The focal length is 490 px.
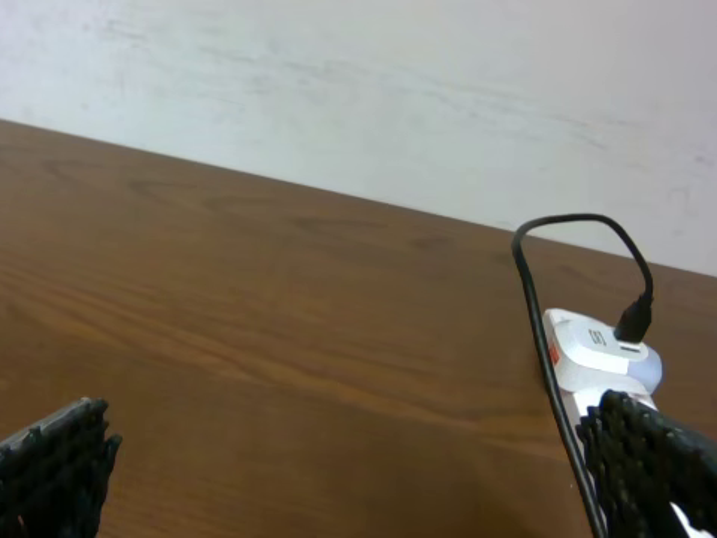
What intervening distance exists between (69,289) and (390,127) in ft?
1.270

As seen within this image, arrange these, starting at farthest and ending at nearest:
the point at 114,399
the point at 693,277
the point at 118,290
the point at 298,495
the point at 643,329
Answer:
the point at 693,277
the point at 118,290
the point at 643,329
the point at 114,399
the point at 298,495

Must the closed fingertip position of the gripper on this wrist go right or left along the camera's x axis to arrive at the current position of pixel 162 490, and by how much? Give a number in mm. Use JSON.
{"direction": "left", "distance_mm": 98}

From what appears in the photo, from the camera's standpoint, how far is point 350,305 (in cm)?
41.4

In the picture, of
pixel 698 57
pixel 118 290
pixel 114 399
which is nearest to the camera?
pixel 114 399

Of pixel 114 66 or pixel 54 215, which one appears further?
pixel 114 66

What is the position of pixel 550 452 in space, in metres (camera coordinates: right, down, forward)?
(0.122, 0.117, 0.314)

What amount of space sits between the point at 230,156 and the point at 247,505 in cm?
47.8

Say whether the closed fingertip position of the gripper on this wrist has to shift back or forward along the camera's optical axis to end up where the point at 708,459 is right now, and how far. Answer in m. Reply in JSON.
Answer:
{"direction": "back", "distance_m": 0.030}

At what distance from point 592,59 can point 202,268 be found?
0.452 metres

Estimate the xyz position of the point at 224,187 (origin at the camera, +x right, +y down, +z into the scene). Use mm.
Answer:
(-161, -98, 576)

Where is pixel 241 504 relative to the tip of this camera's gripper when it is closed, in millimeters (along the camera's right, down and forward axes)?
(-57, 89, 156)

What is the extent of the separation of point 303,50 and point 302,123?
0.274 ft

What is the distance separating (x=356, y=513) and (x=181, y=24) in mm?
550

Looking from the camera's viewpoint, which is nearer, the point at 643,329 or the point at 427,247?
the point at 643,329

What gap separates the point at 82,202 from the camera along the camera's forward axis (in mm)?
491

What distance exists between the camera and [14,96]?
2.052 ft

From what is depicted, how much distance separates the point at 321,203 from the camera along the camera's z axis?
57.6cm

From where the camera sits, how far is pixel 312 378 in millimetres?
335

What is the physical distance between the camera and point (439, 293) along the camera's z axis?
451mm

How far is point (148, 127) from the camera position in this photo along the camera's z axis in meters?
0.622

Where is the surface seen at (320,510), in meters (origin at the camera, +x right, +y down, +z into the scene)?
(-0.020, 0.127, 0.255)

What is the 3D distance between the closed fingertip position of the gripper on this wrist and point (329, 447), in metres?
0.208

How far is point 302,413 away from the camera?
30.8cm

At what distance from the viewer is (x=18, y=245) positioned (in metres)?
0.409

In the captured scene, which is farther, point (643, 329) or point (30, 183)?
point (30, 183)

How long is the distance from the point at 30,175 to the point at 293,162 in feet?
0.994
